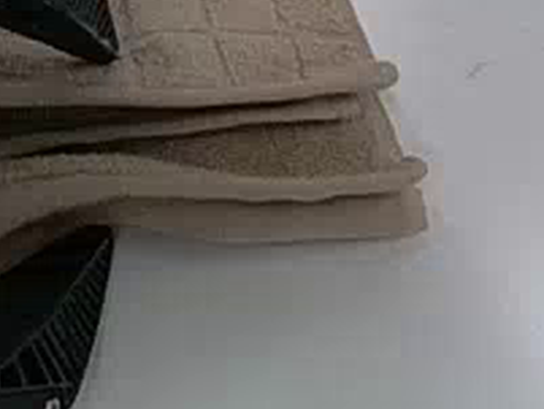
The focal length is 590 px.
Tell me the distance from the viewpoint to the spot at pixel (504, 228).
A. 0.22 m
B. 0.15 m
A
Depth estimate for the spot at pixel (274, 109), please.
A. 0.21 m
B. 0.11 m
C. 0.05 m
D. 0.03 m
A
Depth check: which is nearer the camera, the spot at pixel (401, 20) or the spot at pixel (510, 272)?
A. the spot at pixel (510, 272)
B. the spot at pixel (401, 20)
A
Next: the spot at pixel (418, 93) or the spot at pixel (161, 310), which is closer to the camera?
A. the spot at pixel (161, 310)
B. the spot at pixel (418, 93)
A
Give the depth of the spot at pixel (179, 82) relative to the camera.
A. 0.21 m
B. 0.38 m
A
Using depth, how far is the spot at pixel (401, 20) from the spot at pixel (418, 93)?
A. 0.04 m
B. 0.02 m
A
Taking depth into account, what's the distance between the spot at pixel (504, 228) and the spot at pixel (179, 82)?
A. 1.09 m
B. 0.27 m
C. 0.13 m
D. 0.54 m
C
